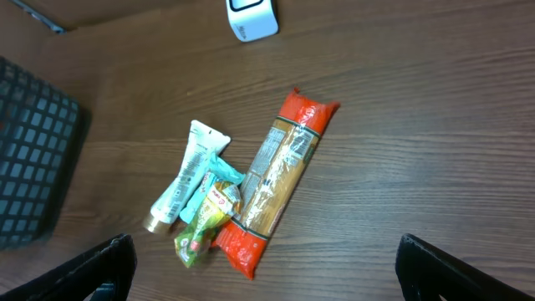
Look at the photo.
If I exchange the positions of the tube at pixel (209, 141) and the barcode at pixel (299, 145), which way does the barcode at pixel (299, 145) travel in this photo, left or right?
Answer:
left
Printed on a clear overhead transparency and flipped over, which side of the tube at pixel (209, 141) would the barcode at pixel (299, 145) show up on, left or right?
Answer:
left
